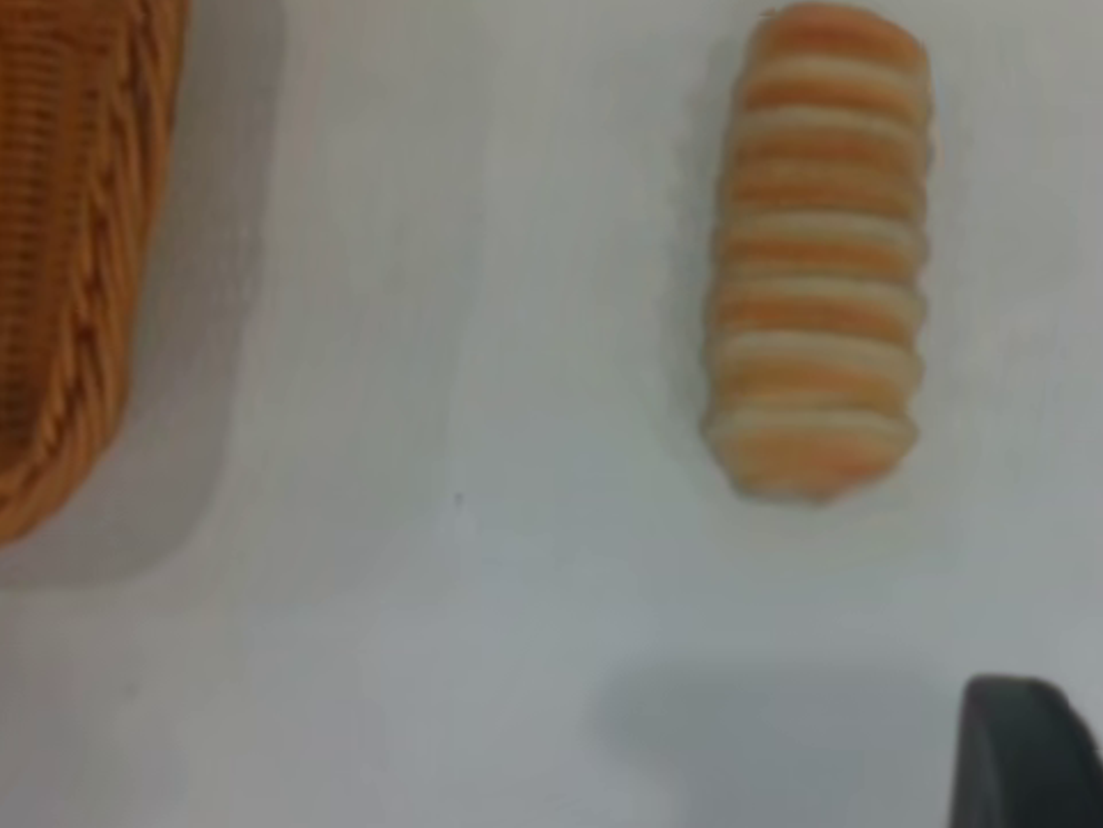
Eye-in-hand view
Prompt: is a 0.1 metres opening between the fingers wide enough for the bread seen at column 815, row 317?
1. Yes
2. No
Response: 1

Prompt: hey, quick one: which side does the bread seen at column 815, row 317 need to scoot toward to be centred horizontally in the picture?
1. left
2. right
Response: 1

